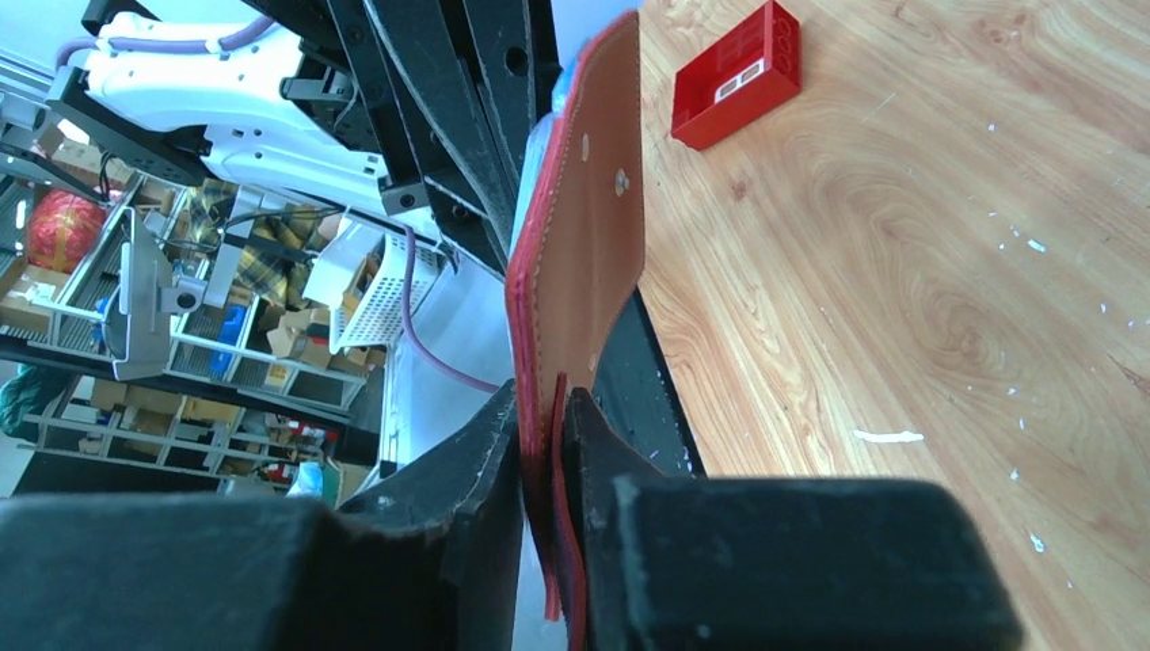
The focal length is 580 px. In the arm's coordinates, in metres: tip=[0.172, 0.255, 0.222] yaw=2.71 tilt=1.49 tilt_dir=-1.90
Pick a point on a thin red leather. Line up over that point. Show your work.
Thin red leather: at (577, 258)
Going straight down, the gripper lands at: (935, 516)
Error right in the image ≈ 0.027 m, after correcting for the viewing angle (in raw pixels, the point is left of the landing spot)
Error up in the image ≈ 0.020 m
Image right, in the arm's axes = (cos(yaw), sin(yaw)) = (cos(2.71), sin(2.71)) = (-0.908, 0.418)
Image up, in the arm's axes = (-sin(yaw), cos(yaw)) = (-0.418, -0.908)
Move = error right * image right + error up * image up = 0.027 * (-0.908, 0.418) + 0.020 * (-0.418, -0.908) = (-0.033, -0.007) m
New position = tip + move = (0.172, 0.255) + (-0.033, -0.007) = (0.139, 0.248) m
Distance to move = sqrt((-0.033)^2 + (-0.007)^2) = 0.034 m
Lined up before moving (within 0.02 m)? 0.034 >= 0.02, so no
